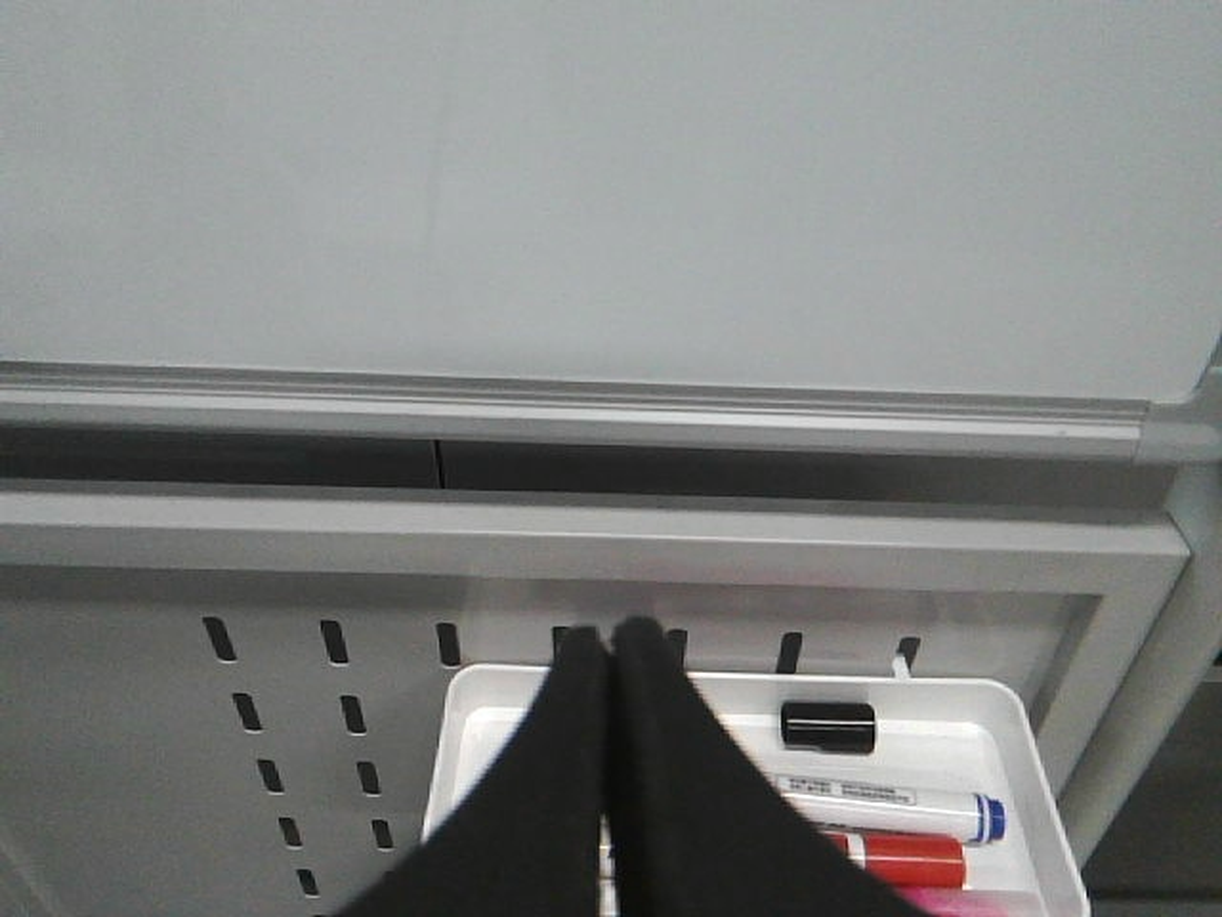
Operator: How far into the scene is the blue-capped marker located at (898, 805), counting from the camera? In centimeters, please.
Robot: 30.5 cm
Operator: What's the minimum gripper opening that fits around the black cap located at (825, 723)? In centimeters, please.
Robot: 1.7 cm
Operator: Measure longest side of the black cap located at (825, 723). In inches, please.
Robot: 1.3 in
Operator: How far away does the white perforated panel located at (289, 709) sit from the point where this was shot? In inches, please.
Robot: 14.1 in
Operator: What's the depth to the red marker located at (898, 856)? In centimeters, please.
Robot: 29.0 cm
